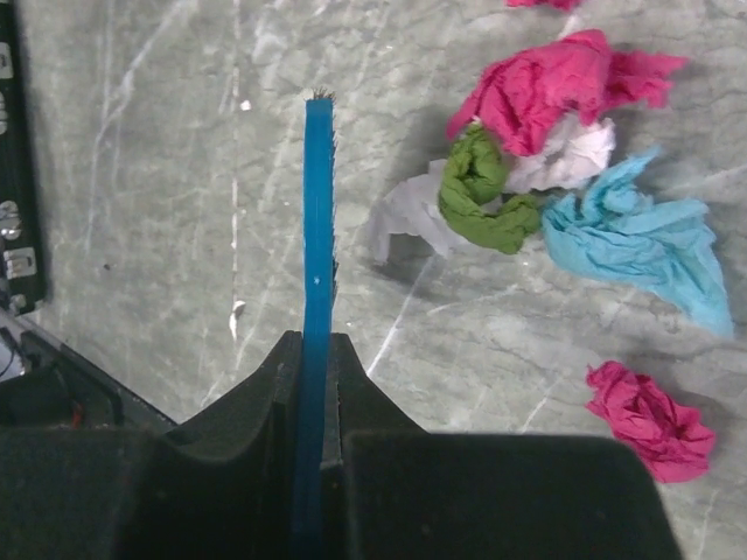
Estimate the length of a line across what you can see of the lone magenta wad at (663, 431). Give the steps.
Physical size ≈ 5.1 cm
Opposite edges: (600, 365), (704, 473)
Size in the image = √((704 − 600)² + (473 − 365)²) = 150 px
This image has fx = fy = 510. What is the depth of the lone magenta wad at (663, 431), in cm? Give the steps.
Depth = focal length × physical size ÷ size in the image = 510 × 5.1 ÷ 150 = 17.3 cm
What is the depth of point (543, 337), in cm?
21.1
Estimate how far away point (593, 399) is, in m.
0.203
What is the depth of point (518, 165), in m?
0.185
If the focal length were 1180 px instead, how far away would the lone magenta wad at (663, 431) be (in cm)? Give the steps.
Depth = focal length × physical size ÷ size in the image = 1180 × 5.1 ÷ 150 = 40.1 cm
